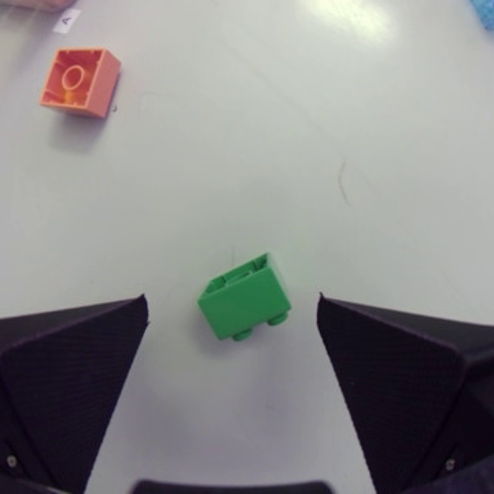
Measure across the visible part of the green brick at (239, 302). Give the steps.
Real size: about 3.2 cm
Endpoints: (205, 318), (280, 284)
Size in the image = sqrt((280 - 205)^2 + (318 - 284)^2) = 82 px
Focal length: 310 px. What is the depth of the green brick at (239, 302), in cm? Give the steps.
Depth = focal length * real size / size in the image = 310 * 3.2 / 82 = 12.1 cm
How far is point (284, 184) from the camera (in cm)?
14.1
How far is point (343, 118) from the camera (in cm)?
13.6
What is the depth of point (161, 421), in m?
0.158
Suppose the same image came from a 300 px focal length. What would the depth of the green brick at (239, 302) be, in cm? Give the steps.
Depth = focal length * real size / size in the image = 300 * 3.2 / 82 = 11.7 cm
